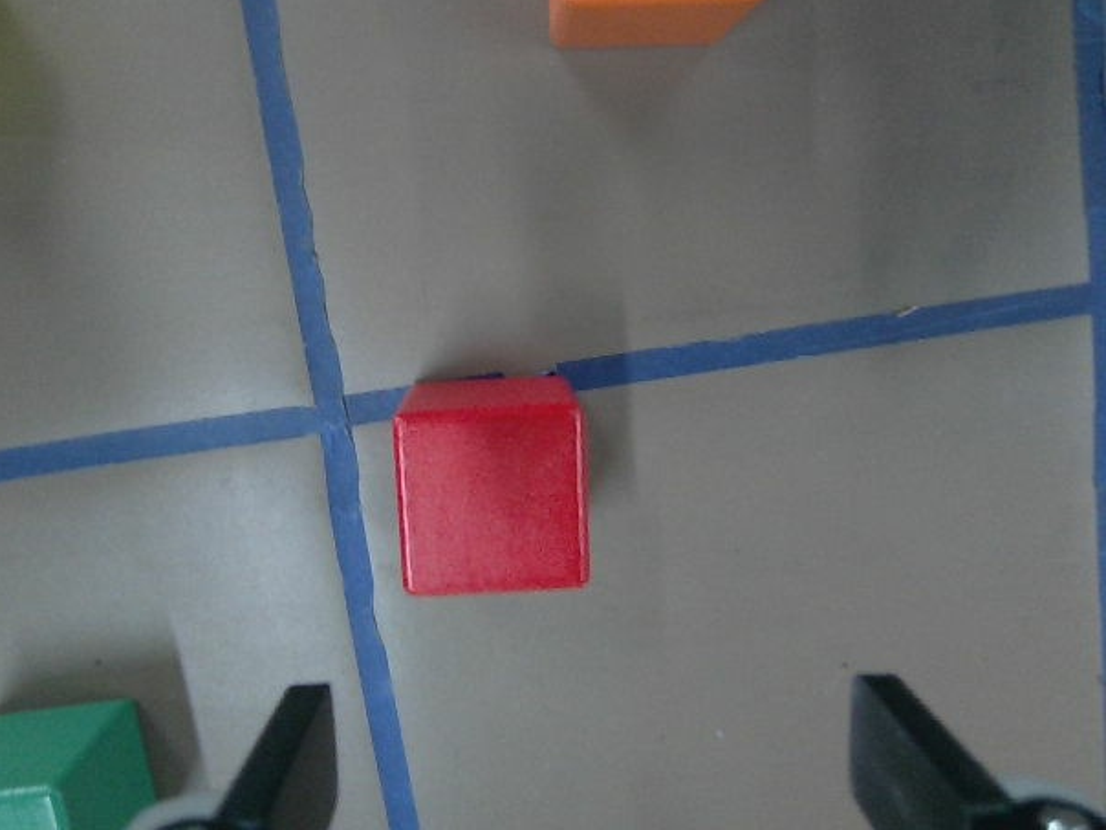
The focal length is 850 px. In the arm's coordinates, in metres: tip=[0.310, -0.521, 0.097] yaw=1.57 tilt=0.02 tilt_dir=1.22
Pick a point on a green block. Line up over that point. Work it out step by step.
Green block: at (63, 766)
Going straight down, the gripper lands at: (565, 591)
Gap right in the picture ≈ -0.141 m
Gap up in the picture ≈ -0.052 m
Picture right, in the arm's axes = (cos(yaw), sin(yaw)) = (cos(1.57), sin(1.57)) = (0.001, 1.000)
Picture up, in the arm's axes = (-sin(yaw), cos(yaw)) = (-1.000, 0.001)
Move = gap right · picture right + gap up · picture up = -0.141 · (0.001, 1.000) + (-0.052) · (-1.000, 0.001) = (0.052, -0.141) m
New position = tip + move = (0.310, -0.521) + (0.052, -0.141) = (0.362, -0.662) m
Distance to move = √(0.052² + (-0.141)²) = 0.150 m
Lined up to begin with (within 0.02 m)? 0.150 ≥ 0.02, so no
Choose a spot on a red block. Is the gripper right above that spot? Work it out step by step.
Red block: at (489, 453)
Going straight down, the gripper lands at: (565, 591)
Gap right in the picture ≈ -0.018 m
Gap up in the picture ≈ 0.037 m
Picture right, in the arm's axes = (cos(yaw), sin(yaw)) = (cos(1.57), sin(1.57)) = (0.001, 1.000)
Picture up, in the arm's axes = (-sin(yaw), cos(yaw)) = (-1.000, 0.001)
Move = gap right · picture right + gap up · picture up = -0.018 · (0.001, 1.000) + 0.037 · (-1.000, 0.001) = (-0.037, -0.018) m
New position = tip + move = (0.310, -0.521) + (-0.037, -0.018) = (0.273, -0.539) m
Distance to move = √((-0.037)² + (-0.018)²) = 0.041 m
Lined up (within 0.02 m)? 0.041 ≥ 0.02, so no
